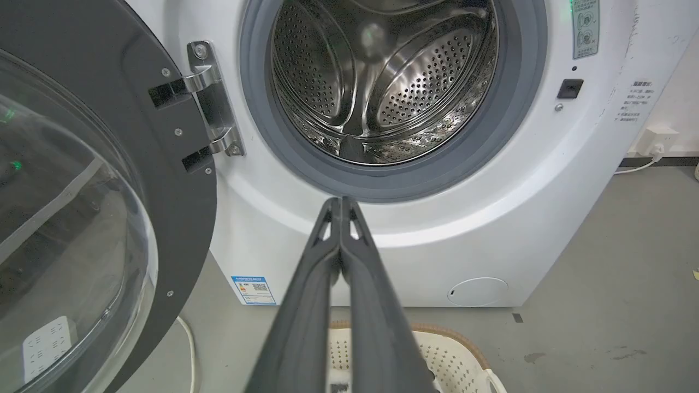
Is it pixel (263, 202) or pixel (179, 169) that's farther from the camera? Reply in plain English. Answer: Pixel (263, 202) is the more distant one.
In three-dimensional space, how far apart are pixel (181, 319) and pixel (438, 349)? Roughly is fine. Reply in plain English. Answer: Approximately 565 millimeters.
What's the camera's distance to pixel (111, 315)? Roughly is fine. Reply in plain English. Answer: Roughly 256 millimeters.
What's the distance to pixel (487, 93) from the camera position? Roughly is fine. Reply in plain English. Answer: It's 346 millimeters away.
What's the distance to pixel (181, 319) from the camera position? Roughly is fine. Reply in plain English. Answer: It's roughly 605 millimeters from the lens.
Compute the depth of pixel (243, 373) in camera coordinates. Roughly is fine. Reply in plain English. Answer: Roughly 514 millimeters.
